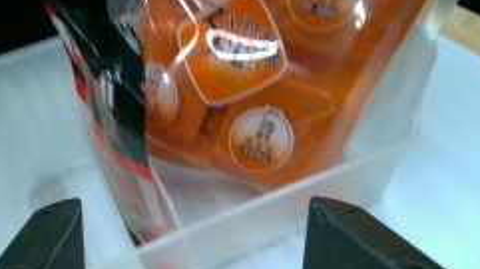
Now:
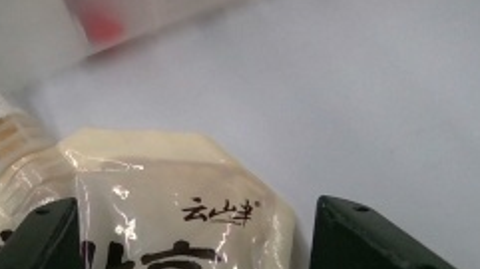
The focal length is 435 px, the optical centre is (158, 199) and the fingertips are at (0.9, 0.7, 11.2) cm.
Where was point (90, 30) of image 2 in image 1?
out of view
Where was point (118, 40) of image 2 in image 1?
out of view
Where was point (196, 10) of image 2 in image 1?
[217, 262]
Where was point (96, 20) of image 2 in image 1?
out of view
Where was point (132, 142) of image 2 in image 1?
out of view
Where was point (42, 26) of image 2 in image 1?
out of view
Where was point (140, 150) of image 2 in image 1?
out of view
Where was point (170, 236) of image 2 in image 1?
out of view
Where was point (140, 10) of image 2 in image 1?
[184, 265]
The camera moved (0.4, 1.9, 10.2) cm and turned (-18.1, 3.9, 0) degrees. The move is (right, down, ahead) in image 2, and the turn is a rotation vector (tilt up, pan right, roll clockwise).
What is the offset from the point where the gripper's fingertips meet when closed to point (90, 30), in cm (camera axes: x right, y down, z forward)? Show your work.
Match in image 1: out of view, so can't triangulate
Depth by eye: about 12.7 cm
Right of the camera = (x - centre x) * depth / focal length = (90 - 158) * 12.7 / 435 = -2.0 cm
Down from the camera = (y - centre y) * depth / focal length = (30 - 199) * 12.7 / 435 = -4.9 cm
From the fingertips = (right, down, depth) - fingertips = (-2.0, -4.9, 12.7) - (0.9, 0.7, 11.2) = (-2.9, -5.6, 1.5) cm
Between the fingers? no
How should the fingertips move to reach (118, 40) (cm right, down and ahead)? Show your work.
Match in image 1: out of view, so can't triangulate
Depth by eye: about 13.7 cm
Right of the camera = (x - centre x) * depth / focal length = (118 - 158) * 13.7 / 435 = -1.3 cm
Down from the camera = (y - centre y) * depth / focal length = (40 - 199) * 13.7 / 435 = -5.0 cm
From the fingertips = (right, down, depth) - fingertips = (-1.3, -5.0, 13.7) - (0.9, 0.7, 11.2) = (-2.2, -5.7, 2.5) cm
Between the fingers? no
